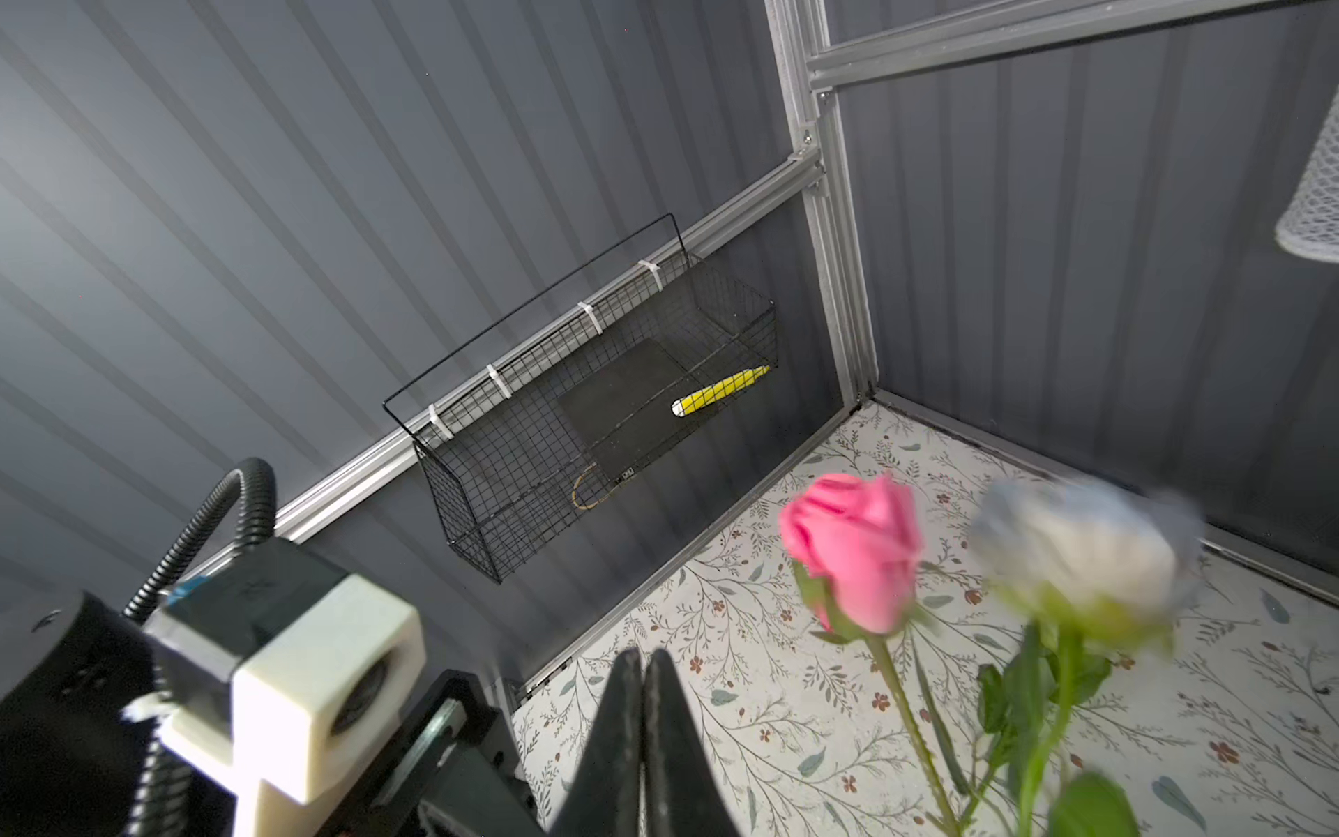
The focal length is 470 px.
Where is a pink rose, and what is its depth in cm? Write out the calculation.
Location: (848, 524)
Edge pixels: (827, 580), (913, 502)
Span in pixels = √((913 - 827)² + (580 - 502)²) = 116 px
Real span ≈ 4.1 cm
Distance from the camera = focal length × real span / span in pixels = 470 × 4.1 / 116 = 16.6 cm
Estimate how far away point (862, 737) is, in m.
0.468
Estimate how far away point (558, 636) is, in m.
0.719
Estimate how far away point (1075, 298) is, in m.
0.477
